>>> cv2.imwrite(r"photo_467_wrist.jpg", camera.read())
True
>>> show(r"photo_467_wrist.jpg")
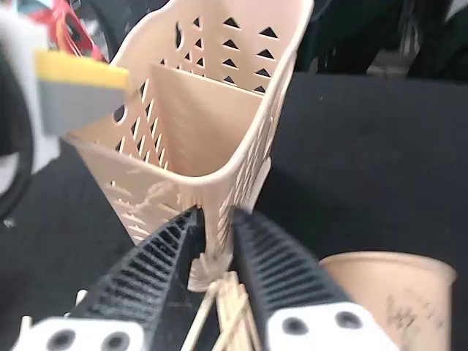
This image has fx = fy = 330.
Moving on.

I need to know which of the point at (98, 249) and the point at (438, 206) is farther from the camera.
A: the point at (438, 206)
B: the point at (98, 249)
B
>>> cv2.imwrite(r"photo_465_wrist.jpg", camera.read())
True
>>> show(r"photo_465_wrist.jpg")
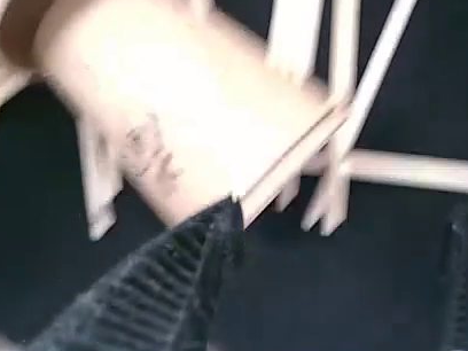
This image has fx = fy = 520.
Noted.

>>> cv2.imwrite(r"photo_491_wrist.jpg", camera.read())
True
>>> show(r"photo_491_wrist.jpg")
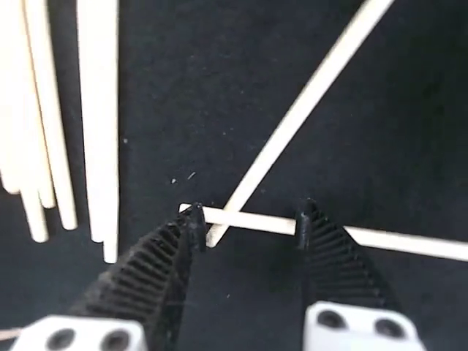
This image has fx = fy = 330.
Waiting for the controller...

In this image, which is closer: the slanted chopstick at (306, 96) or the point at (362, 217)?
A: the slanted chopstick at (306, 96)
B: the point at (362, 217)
A
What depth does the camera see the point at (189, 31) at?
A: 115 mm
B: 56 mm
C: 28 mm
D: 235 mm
A
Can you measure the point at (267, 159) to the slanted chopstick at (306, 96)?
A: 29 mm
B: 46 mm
A
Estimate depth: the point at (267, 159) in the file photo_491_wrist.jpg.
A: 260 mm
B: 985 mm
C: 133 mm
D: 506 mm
C
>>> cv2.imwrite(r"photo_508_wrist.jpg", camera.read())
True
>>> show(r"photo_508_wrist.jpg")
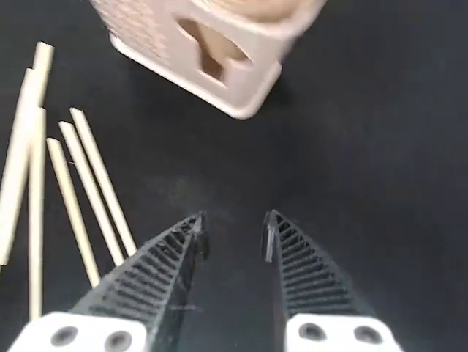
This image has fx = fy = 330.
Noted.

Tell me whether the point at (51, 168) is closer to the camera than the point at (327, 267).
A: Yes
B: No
B
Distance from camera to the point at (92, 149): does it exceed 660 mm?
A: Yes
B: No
B
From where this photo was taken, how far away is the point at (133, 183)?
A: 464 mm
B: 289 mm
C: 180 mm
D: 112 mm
B
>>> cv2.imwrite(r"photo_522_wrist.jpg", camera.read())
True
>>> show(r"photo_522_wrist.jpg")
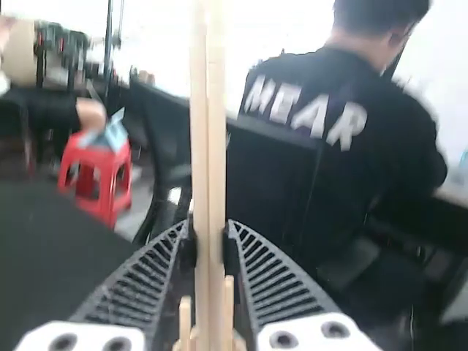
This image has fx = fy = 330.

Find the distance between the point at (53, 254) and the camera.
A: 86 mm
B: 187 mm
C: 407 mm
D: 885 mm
C
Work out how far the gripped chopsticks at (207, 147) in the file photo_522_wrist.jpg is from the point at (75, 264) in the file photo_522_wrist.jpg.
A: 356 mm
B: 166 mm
A
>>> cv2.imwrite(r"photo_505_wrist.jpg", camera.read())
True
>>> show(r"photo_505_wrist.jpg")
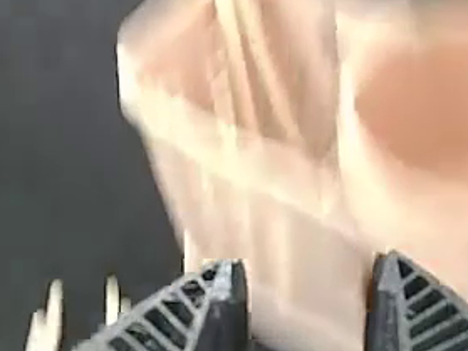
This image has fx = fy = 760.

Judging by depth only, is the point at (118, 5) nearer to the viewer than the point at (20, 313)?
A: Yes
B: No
B
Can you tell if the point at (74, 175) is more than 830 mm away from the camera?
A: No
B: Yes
A
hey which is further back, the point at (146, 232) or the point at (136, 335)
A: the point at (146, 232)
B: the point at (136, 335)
A
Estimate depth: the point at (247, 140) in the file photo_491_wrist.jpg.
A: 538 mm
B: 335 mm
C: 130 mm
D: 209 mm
C
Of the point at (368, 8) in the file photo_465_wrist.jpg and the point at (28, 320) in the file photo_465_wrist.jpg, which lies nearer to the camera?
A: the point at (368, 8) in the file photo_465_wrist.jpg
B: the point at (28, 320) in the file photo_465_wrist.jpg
A
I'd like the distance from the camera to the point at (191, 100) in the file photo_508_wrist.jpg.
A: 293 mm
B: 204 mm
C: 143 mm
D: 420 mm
A
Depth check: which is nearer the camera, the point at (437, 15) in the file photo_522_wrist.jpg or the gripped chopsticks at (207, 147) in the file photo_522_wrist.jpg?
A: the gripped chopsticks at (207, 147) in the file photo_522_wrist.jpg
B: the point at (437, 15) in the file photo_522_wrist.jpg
A
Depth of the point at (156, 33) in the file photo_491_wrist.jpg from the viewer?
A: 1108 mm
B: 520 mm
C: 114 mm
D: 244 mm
C
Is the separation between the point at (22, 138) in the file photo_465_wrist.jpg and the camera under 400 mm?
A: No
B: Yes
B
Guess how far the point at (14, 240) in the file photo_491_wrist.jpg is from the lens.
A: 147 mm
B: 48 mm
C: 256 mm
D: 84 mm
A
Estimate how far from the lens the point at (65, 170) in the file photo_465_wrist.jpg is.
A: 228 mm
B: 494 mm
A
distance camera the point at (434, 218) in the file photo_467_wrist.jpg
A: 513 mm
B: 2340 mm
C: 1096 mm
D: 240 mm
D
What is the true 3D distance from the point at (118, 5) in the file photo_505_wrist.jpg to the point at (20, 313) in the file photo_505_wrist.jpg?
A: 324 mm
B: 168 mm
B
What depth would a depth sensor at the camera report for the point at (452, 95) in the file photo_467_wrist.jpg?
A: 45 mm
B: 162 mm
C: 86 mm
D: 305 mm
D
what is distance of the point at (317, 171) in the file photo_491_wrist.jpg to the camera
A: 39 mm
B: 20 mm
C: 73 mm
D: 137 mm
D
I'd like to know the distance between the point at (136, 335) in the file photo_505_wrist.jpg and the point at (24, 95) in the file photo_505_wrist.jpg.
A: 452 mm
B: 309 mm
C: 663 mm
B
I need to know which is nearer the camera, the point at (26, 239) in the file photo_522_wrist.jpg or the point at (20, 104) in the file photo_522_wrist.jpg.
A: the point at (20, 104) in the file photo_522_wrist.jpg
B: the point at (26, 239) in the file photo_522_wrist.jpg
B
